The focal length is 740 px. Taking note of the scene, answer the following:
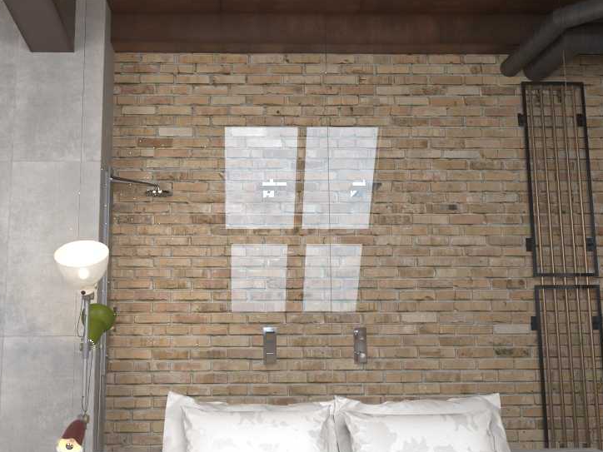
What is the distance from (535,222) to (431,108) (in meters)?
0.87

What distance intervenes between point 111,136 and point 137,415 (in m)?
1.56

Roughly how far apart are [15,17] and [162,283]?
6.25ft

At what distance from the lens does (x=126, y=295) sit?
159 inches

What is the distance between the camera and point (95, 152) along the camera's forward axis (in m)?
4.13

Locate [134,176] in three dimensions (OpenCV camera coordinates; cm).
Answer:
(-95, -28, 413)

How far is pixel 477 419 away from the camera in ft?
11.9

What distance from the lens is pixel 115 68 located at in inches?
165

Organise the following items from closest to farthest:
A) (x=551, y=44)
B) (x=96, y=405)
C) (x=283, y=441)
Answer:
(x=283, y=441)
(x=96, y=405)
(x=551, y=44)

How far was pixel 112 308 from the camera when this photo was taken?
4.01 metres

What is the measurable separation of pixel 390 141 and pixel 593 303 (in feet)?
6.78

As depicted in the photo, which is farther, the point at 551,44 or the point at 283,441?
the point at 551,44

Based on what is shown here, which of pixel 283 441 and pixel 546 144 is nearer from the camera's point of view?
pixel 283 441

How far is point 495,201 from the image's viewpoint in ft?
14.1

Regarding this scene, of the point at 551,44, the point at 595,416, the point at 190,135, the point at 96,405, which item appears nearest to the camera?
the point at 96,405

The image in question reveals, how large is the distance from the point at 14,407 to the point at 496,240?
3.07 meters

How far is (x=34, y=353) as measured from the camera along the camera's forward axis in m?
4.55

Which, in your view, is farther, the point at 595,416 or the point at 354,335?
the point at 595,416

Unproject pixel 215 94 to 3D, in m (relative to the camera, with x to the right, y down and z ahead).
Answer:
(-0.50, -0.76, 4.24)

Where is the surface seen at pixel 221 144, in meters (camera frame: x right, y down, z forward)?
(-0.46, -0.47, 4.20)

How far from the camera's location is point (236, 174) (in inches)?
165

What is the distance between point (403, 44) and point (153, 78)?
1480mm

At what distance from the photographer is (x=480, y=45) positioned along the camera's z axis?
442cm
